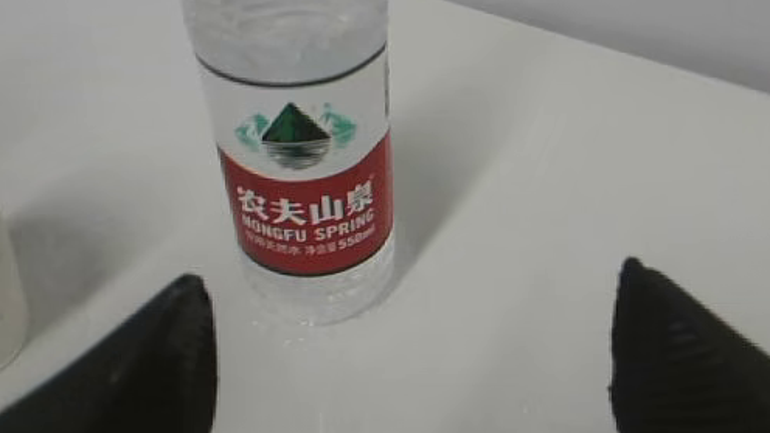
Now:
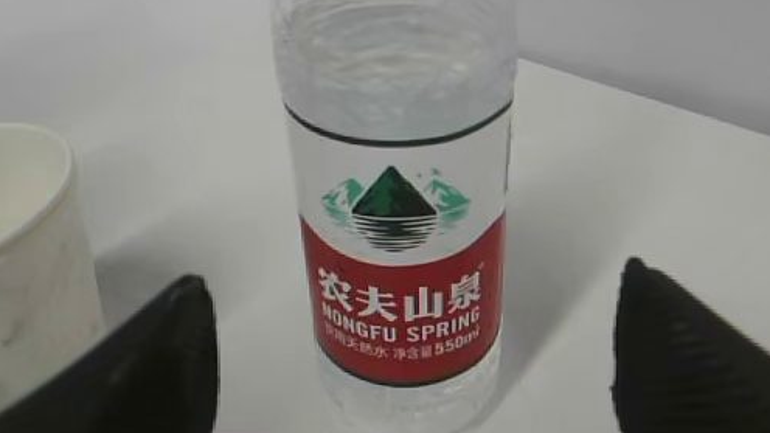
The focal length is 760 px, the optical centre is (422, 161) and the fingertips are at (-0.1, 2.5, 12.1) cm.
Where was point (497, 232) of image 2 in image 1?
[383, 148]
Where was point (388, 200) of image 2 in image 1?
[290, 129]
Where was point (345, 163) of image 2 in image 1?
[252, 102]
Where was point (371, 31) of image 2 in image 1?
out of view
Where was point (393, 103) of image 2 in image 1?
[289, 51]
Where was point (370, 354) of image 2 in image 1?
[286, 253]
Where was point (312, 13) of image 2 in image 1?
out of view
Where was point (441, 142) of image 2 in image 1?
[330, 81]
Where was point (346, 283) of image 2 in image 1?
[261, 197]
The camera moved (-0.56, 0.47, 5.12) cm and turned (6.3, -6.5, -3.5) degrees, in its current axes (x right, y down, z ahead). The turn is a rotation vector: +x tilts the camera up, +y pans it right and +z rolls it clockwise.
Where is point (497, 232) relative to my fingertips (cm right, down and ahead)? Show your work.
In image 1: (383, 148)
Lens distortion: small
With the camera's turn undone = (383, 148) rotated by (-6.3, 6.5, 3.5) degrees = (468, 232)
Parallax in x = 468 - 497 = -29 px
Pixels from centre = 468 - 422 = 46 px
Depth = (focal length × move right - pixels from centre × move ahead) / parallax = (760 × (-0.56) - 46 × 5.12) / (-29) = (-425.6 - 235.52) / (-29) = -661.12 / (-29) = 22.8 cm
Right of the camera = (x - centre x) × depth / focal length = (497 - 422) × 22.8 / 760 = 2.2 cm
Down from the camera = (y - centre y) × depth / focal length = (232 - 161) × 22.8 / 760 = 2.1 cm
Offset = (right, down, depth) - fingertips = (2.2, 2.1, 22.8) - (-0.1, 2.5, 12.1) = (2.3, -0.4, 10.7) cm
Between the fingers? no
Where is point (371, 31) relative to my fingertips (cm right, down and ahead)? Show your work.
In image 1: out of view, so can't triangulate
Estimated depth ≈ 17.6 cm
Right of the camera = (x - centre x) × depth / focal length = (371 - 422) × 17.6 / 760 = -1.2 cm
Down from the camera = (y - centre y) × depth / focal length = (31 - 161) × 17.6 / 760 = -3.0 cm
Offset = (right, down, depth) - fingertips = (-1.2, -3.0, 17.6) - (-0.1, 2.5, 12.1) = (-1.1, -5.5, 5.5) cm
Between the fingers? no
